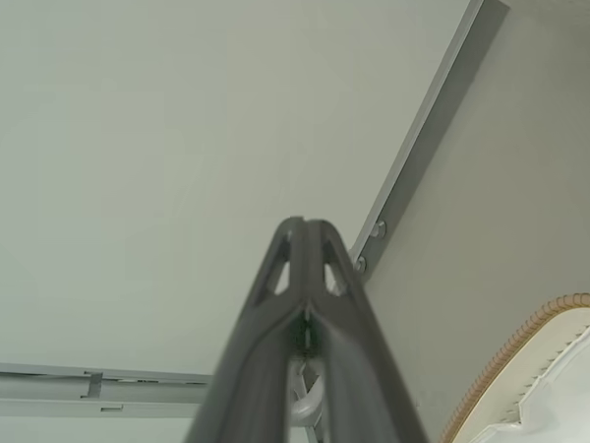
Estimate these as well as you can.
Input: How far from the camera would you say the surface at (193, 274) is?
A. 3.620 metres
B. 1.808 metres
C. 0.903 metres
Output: C
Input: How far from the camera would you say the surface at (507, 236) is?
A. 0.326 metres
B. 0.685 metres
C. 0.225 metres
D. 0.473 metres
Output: B
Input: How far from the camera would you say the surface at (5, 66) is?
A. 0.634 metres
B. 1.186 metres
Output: A
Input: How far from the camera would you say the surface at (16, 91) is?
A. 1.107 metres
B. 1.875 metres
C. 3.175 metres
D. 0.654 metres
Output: D
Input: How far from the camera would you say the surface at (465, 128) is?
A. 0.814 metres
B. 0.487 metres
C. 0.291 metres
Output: A
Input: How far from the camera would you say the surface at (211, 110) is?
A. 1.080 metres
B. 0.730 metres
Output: B
